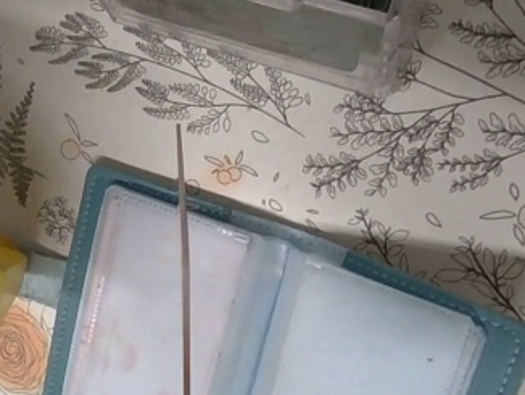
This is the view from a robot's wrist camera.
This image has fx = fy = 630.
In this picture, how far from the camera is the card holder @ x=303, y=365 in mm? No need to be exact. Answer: 219 millimeters
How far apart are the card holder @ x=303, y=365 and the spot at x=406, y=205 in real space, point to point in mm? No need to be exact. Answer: 64 millimeters
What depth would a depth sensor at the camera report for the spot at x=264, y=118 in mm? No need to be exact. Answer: 214 millimeters
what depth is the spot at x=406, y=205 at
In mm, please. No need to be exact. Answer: 204 millimeters
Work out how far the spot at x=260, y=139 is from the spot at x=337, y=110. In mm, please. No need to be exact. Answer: 27 millimeters
